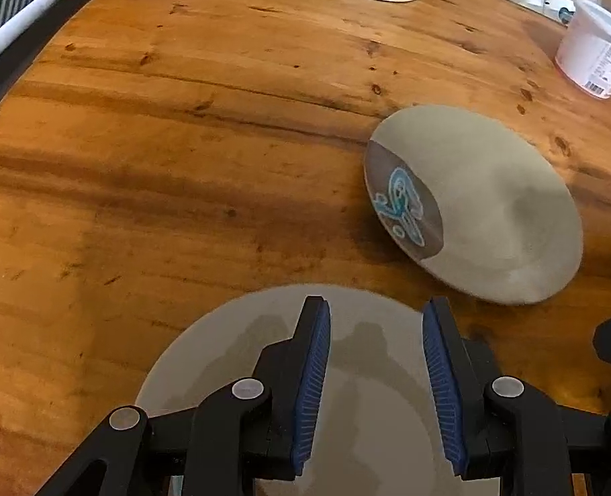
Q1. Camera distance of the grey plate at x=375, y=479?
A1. Around 6.0 inches.

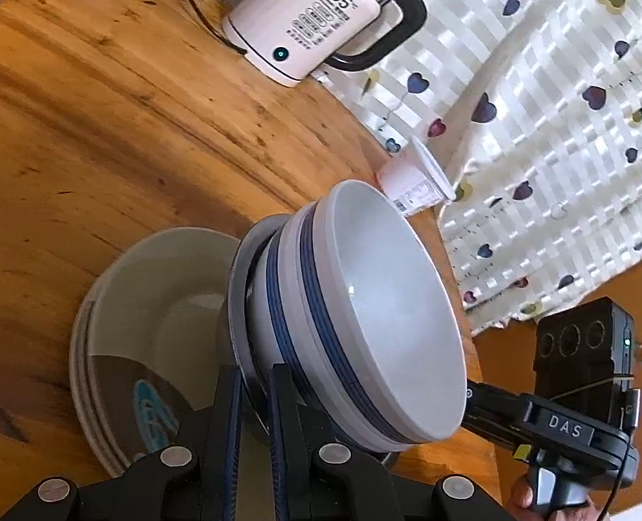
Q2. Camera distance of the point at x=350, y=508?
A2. Around 2.5 inches.

